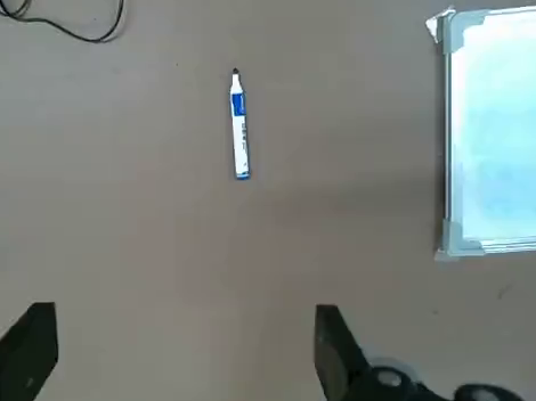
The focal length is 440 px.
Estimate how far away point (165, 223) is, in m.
0.575
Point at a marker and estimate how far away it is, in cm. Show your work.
Pixel: (236, 90)
Edges: (235, 68), (242, 179)
Size in pixels = √((242 - 235)² + (179 - 68)²) = 111 px
True size ≈ 13.5 cm
Distance from the camera = focal length × true size / size in pixels = 440 × 13.5 / 111 = 53.5 cm
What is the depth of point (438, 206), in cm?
55.5
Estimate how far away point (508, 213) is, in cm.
54.3
